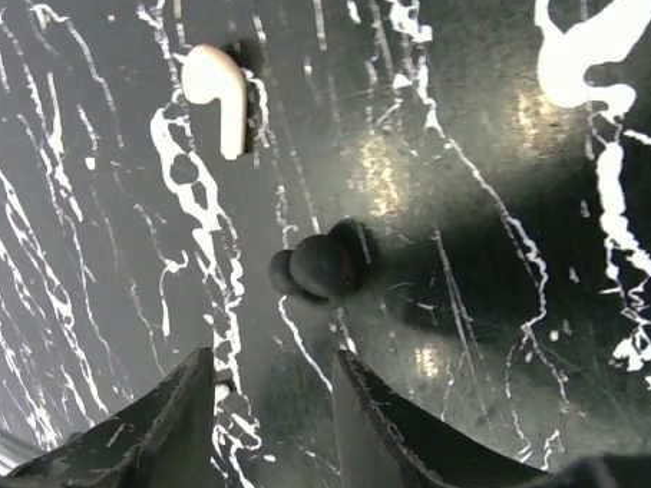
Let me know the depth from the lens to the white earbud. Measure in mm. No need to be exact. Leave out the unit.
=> 151
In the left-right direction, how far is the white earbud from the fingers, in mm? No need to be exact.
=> left: 16
